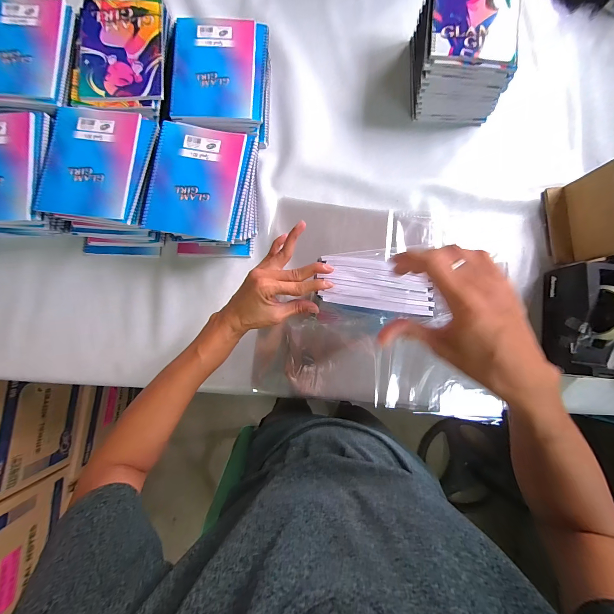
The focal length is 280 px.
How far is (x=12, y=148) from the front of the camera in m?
0.497

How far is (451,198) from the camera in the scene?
1.942 feet

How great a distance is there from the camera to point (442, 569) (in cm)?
20.6

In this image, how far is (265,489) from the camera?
0.935 feet

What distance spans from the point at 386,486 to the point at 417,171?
58.7 cm

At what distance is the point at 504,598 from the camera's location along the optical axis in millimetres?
199

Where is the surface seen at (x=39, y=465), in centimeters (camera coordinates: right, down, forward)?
(-74.3, 44.0, 78.1)

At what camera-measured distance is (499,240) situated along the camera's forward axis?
58.4cm

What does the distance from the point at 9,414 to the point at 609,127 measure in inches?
59.87

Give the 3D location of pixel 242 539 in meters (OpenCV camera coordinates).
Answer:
(-0.052, 0.187, 0.227)

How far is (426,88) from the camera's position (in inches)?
21.46

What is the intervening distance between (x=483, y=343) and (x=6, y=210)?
0.726 meters

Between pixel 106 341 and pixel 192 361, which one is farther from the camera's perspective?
pixel 106 341

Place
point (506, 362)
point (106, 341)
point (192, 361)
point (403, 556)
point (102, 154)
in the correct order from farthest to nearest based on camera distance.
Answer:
point (106, 341) → point (102, 154) → point (192, 361) → point (403, 556) → point (506, 362)

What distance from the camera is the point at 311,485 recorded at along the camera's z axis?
294mm

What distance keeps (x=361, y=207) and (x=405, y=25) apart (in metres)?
0.438

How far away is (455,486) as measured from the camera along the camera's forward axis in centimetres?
134.0

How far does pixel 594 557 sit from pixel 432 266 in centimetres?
30.7

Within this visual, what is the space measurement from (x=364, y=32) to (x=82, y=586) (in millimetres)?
969

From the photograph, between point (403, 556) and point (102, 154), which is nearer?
point (403, 556)

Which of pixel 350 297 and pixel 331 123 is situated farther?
pixel 331 123

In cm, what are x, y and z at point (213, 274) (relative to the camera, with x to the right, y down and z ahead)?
(-18.7, -6.6, 56.3)

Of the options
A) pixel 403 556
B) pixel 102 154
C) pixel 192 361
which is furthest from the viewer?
pixel 102 154
